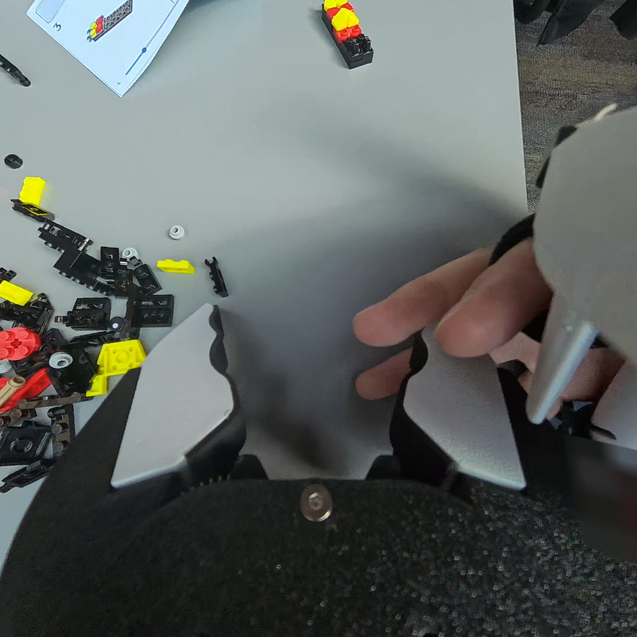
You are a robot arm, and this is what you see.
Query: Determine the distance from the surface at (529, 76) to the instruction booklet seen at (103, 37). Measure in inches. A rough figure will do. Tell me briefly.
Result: Close to 62 inches.
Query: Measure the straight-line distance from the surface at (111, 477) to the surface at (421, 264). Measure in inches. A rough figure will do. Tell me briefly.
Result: Estimated: 6 inches.
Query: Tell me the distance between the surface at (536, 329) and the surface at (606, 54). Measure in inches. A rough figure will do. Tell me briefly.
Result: 75 inches
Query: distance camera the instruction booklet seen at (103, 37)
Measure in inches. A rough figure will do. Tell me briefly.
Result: Depth: 7 inches.
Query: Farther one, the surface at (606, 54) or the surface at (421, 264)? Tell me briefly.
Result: The surface at (606, 54) is the farther one.
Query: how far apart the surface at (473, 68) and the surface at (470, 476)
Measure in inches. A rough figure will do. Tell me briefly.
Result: Approximately 10 inches.
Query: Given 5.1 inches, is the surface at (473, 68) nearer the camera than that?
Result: No.
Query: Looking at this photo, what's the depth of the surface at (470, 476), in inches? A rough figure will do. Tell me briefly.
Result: It's about 2 inches away.
